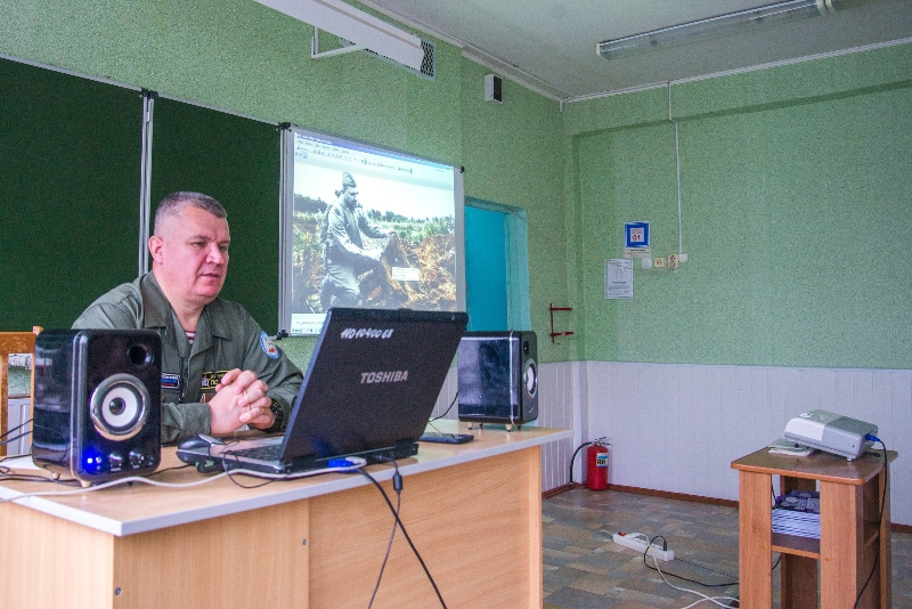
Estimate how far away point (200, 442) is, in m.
1.46
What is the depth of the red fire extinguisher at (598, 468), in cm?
544.1
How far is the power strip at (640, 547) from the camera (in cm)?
402.1
